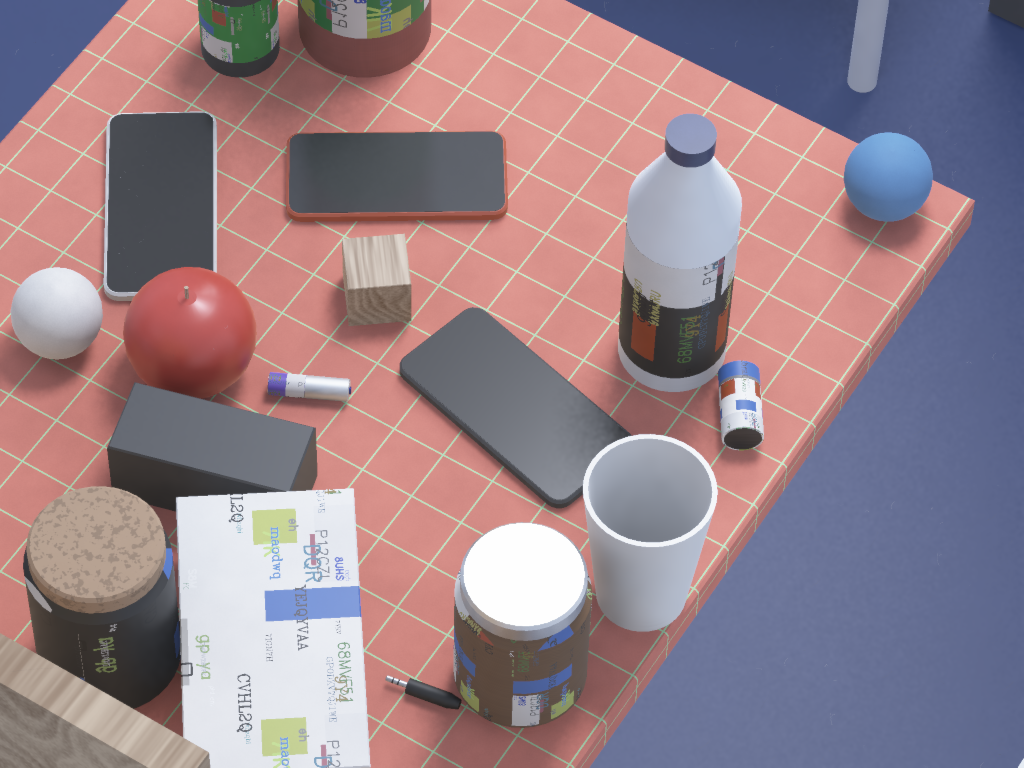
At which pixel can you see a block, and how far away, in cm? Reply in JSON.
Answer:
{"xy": [205, 449], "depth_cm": 235.8}

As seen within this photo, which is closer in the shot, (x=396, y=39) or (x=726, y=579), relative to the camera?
(x=396, y=39)

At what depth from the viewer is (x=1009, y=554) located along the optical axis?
3.44 metres

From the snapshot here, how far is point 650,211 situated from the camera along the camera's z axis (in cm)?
232.8

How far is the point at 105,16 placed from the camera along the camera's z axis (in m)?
3.77

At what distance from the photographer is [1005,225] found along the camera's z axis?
364.7 cm

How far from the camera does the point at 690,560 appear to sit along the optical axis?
229.3 centimetres

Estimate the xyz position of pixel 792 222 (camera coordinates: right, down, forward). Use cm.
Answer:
(18.0, -10.4, 253.1)

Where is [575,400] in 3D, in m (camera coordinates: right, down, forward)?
(0.039, 0.010, 2.439)

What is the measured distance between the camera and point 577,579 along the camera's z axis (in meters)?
2.24

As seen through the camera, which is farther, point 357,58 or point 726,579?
point 726,579

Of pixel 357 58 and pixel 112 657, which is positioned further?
pixel 357 58

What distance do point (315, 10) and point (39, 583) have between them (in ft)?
1.65

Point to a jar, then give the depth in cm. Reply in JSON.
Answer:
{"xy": [104, 592], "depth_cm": 221.5}

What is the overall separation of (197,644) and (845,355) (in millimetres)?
471

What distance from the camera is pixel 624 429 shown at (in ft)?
7.97

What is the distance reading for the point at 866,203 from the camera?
2.50m

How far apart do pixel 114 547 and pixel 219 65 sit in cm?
46.4

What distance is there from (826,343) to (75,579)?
0.53 meters
